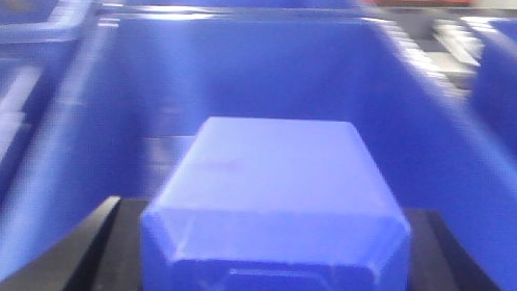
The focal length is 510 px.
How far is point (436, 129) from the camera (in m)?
0.48
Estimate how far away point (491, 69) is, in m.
0.62
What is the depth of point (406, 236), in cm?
7.8
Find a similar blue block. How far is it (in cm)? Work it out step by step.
Pixel: (275, 253)
Edges: (142, 258), (407, 260)
Span in pixels = sqrt((407 - 142)^2 + (260 - 258)^2) = 265 px
True span ≈ 4.1 cm
Depth = focal length * true span / span in pixels = 510 * 4.1 / 265 = 7.9 cm
